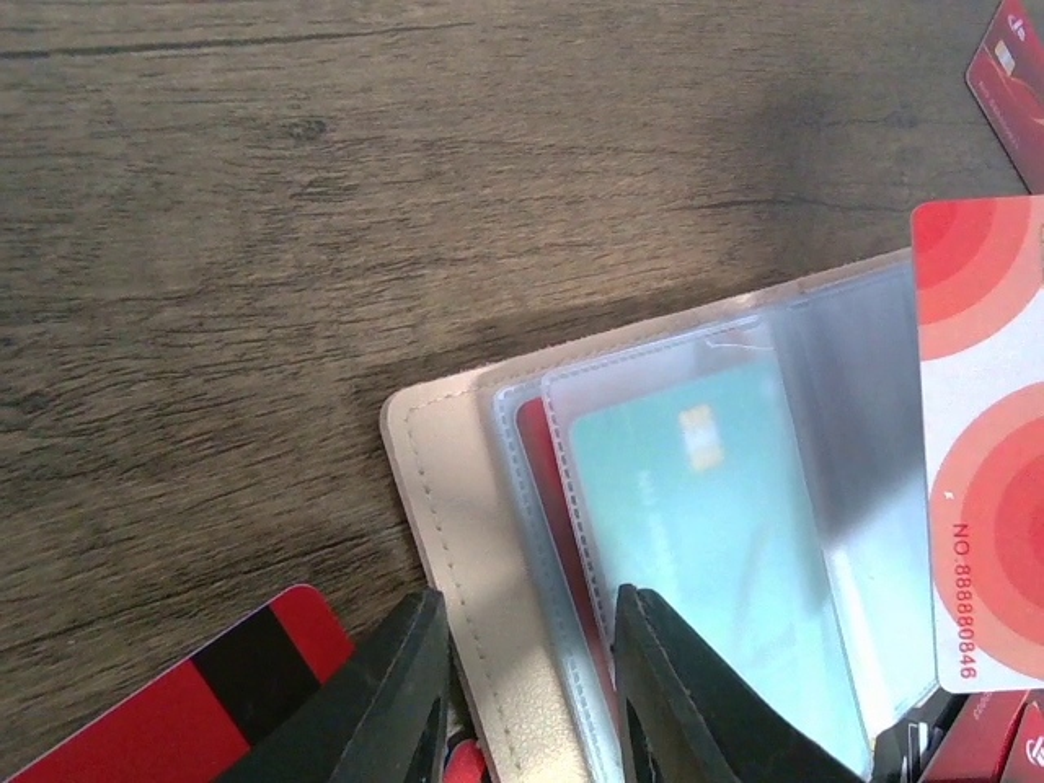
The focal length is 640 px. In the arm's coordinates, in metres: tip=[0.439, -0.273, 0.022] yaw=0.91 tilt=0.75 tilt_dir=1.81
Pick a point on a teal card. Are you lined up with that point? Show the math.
Teal card: pixel (718, 540)
Going straight down, the gripper lands at: (509, 620)
Gap right in the picture ≈ 0.040 m
Gap up in the picture ≈ 0.011 m
Picture right, in the arm's axes = (cos(yaw), sin(yaw)) = (cos(0.91), sin(0.91)) = (0.614, 0.790)
Picture up, in the arm's axes = (-sin(yaw), cos(yaw)) = (-0.790, 0.614)
Move = gap right × picture right + gap up × picture up = 0.040 × (0.614, 0.790) + 0.011 × (-0.790, 0.614) = (0.016, 0.038) m
Goal = tip + move = (0.439, -0.273) + (0.016, 0.038) = (0.455, -0.235) m
Length of the move = √(0.016² + 0.038²) = 0.041 m
Lined up (within 0.02 m)? 0.041 ≥ 0.02, so no
